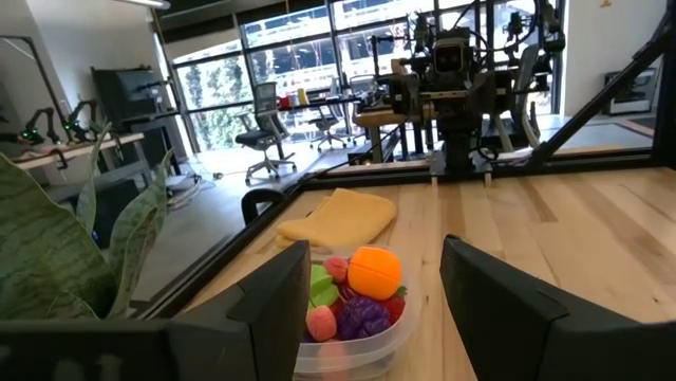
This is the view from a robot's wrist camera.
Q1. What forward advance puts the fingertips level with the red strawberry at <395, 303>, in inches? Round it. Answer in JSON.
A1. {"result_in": 7}

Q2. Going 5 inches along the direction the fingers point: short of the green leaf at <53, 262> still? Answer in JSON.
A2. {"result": false}

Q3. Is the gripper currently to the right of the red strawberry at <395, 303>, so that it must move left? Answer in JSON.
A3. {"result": false}

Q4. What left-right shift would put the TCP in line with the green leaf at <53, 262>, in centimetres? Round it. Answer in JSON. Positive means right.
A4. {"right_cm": -18}

